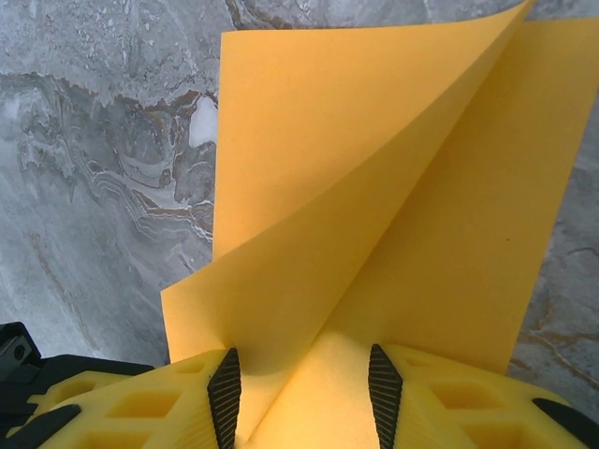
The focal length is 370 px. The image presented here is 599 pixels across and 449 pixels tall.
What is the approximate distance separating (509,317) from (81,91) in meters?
0.212

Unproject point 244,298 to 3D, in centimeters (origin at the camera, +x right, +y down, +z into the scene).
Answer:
(-1.6, 2.1, 10.3)

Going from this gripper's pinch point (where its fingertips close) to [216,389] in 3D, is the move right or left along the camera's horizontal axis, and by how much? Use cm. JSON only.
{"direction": "left", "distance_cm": 1.9}

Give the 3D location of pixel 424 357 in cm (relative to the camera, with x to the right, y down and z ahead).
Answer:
(2.7, 2.9, 8.0)

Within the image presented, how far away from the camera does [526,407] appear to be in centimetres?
6.0

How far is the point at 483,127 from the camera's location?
73mm

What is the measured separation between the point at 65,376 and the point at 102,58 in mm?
138

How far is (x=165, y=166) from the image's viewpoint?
147 millimetres

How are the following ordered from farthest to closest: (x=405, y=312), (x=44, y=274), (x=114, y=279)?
(x=44, y=274)
(x=114, y=279)
(x=405, y=312)

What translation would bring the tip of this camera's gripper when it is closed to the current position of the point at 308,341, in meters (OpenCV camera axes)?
(0.001, -0.001, 0.013)

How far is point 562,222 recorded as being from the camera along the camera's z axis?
67 millimetres

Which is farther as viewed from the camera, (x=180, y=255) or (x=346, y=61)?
(x=180, y=255)

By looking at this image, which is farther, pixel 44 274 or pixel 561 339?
pixel 44 274

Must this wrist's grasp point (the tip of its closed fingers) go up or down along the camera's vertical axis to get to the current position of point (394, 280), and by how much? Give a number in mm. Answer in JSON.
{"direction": "up", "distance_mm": 22}

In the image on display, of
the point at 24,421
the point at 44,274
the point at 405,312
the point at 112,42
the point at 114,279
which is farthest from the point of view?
the point at 44,274

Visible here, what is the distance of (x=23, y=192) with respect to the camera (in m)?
0.270

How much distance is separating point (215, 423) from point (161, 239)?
9.5 cm

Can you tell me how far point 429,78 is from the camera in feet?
0.256

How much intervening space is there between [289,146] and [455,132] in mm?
45

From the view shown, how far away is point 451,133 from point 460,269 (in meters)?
0.029

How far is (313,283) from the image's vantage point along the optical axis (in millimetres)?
100

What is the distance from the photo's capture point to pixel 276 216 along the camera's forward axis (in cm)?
11.0

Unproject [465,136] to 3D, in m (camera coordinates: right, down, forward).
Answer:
(0.034, -0.018, 0.075)

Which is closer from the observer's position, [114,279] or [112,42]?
[112,42]

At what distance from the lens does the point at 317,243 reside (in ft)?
0.319

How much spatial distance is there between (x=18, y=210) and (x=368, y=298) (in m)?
0.307

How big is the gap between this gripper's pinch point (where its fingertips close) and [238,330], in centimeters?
2.2
